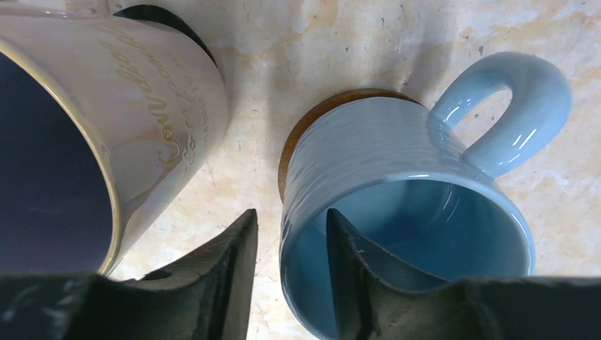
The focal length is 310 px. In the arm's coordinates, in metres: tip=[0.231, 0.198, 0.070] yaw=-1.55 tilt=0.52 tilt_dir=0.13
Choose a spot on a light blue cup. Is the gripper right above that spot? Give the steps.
Light blue cup: pixel (383, 166)
Spot straight below the gripper: (292, 214)
Gap right in the picture ≈ 0.033 m
Gap up in the picture ≈ 0.038 m
Picture right, in the arm's axes = (cos(yaw), sin(yaw)) = (cos(-1.55), sin(-1.55)) = (0.021, -1.000)
Picture up, in the arm's axes = (-sin(yaw), cos(yaw)) = (1.000, 0.021)
Move = gap right × picture right + gap up × picture up = 0.033 × (0.021, -1.000) + 0.038 × (1.000, 0.021) = (0.039, -0.032) m
Target = tip + move = (0.231, 0.198) + (0.039, -0.032) = (0.270, 0.166) m
Distance to move = √(0.039² + (-0.032)²) = 0.050 m
Lined up (within 0.02 m)? 0.050 ≥ 0.02, so no
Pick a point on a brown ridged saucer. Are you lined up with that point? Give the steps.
Brown ridged saucer: pixel (361, 93)
Spot straight below the gripper: (292, 214)
Gap right in the picture ≈ 0.036 m
Gap up in the picture ≈ 0.053 m
Picture right, in the arm's axes = (cos(yaw), sin(yaw)) = (cos(-1.55), sin(-1.55)) = (0.021, -1.000)
Picture up, in the arm's axes = (-sin(yaw), cos(yaw)) = (1.000, 0.021)
Move = gap right × picture right + gap up × picture up = 0.036 × (0.021, -1.000) + 0.053 × (1.000, 0.021) = (0.054, -0.035) m
Target = tip + move = (0.231, 0.198) + (0.054, -0.035) = (0.285, 0.163) m
Distance to move = √(0.054² + (-0.035)²) = 0.064 m
Lined up (within 0.02 m)? 0.064 ≥ 0.02, so no
